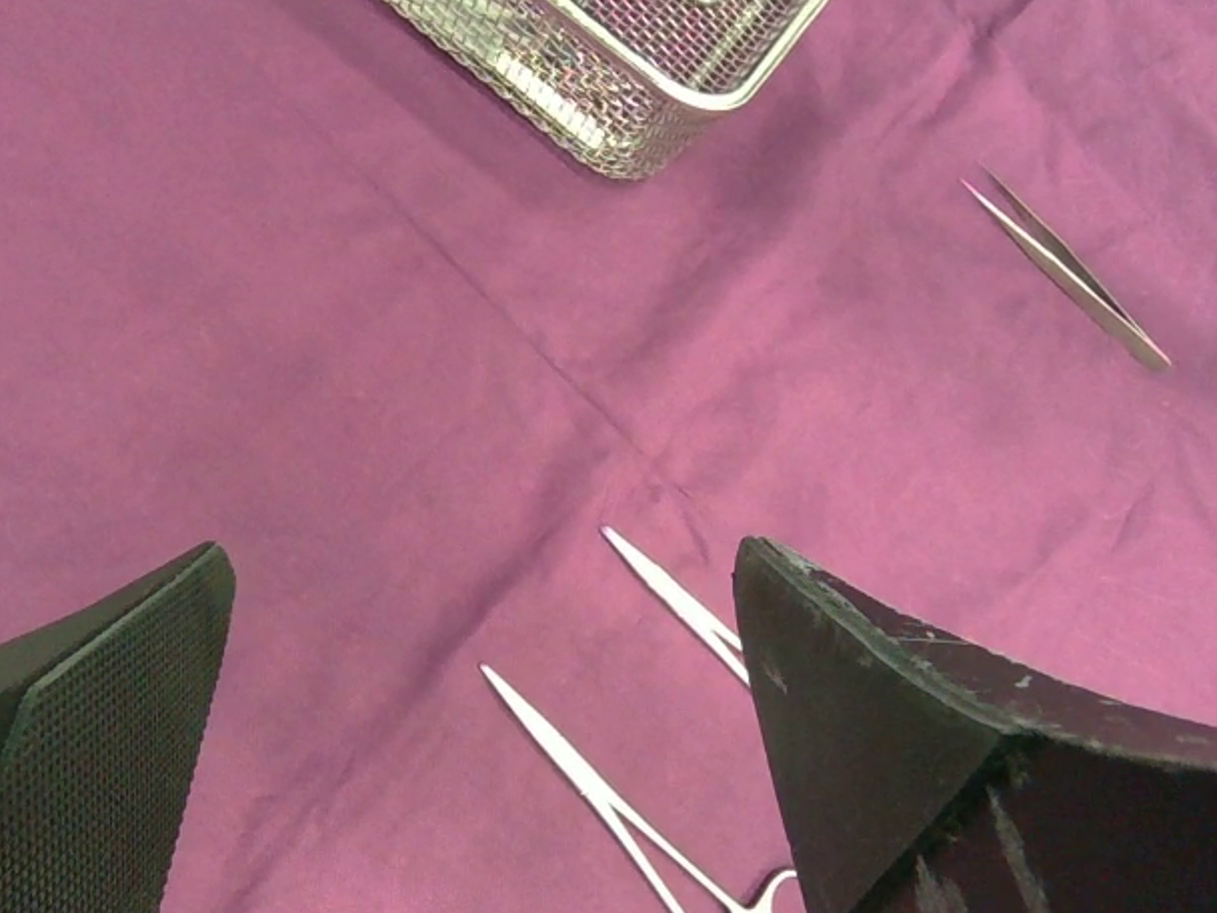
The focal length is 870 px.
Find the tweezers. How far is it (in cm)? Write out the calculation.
Position in the image: (1031, 233)
Edge pixels: (1009, 212), (1164, 368)
Apparent size = √((1164 − 1009)² + (368 − 212)²) = 220 px
Real size ≈ 10.5 cm
Distance from the camera = focal length × real size / apparent size = 870 × 10.5 / 220 = 41.5 cm
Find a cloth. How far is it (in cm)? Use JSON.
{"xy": [123, 277], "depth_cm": 29.5}
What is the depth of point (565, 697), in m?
0.299
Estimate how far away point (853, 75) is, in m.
0.410
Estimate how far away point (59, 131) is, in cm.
30.2
